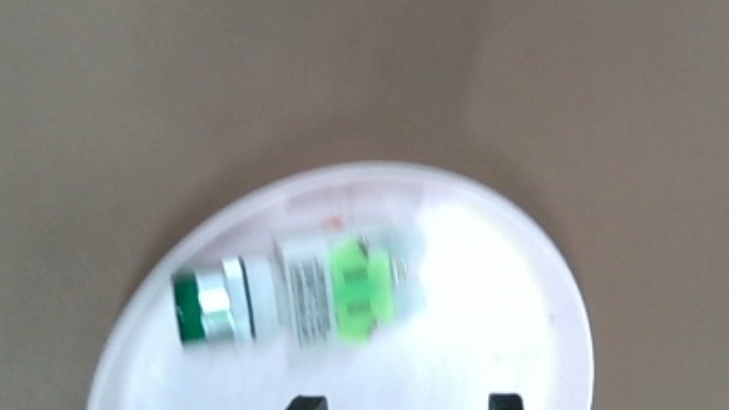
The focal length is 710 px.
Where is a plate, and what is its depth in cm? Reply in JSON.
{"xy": [502, 323], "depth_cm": 28.3}
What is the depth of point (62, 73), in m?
0.216
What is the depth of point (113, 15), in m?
0.219
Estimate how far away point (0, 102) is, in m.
0.211
